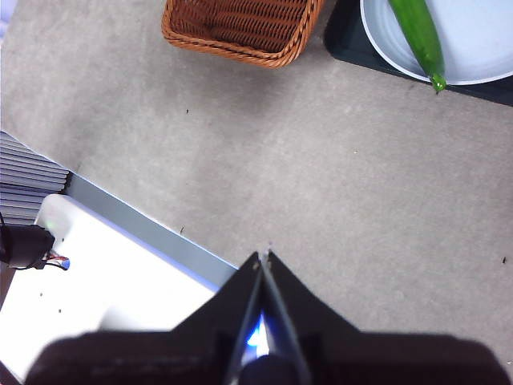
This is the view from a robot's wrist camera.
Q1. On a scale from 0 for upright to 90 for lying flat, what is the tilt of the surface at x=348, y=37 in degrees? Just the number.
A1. 87

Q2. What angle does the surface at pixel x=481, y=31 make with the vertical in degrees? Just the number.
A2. 89

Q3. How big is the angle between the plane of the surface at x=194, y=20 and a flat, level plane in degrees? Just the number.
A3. 77

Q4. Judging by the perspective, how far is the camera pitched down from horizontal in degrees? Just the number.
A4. 63

